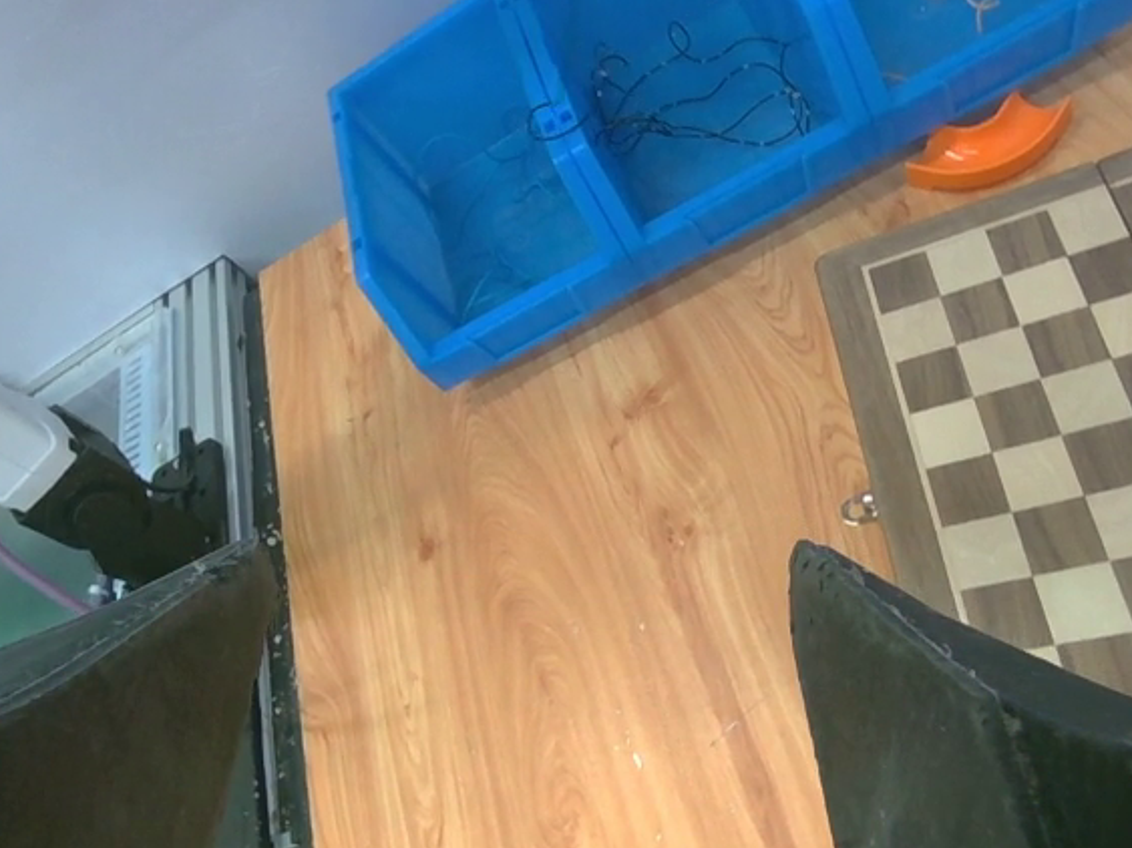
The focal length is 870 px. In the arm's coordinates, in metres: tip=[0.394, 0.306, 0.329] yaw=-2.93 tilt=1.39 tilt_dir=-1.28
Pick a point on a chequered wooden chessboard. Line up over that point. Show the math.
Chequered wooden chessboard: at (1130, 336)
Going straight down, the gripper lands at: (820, 788)
Gap right in the image ~ 0.172 m
Gap up in the image ~ 0.181 m
Image right, in the arm's axes = (cos(yaw), sin(yaw)) = (cos(-2.93), sin(-2.93)) = (-0.978, -0.210)
Image up, in the arm's axes = (-sin(yaw), cos(yaw)) = (0.210, -0.978)
Move = gap right * image right + gap up * image up = 0.172 * (-0.978, -0.210) + 0.181 * (0.210, -0.978) = (-0.130, -0.213) m
New position = tip + move = (0.394, 0.306) + (-0.130, -0.213) = (0.264, 0.093) m
Length of the move = sqrt((-0.130)**2 + (-0.213)**2) = 0.250 m
Lined up before the move (within 0.02 m)? 0.250 >= 0.02, so no
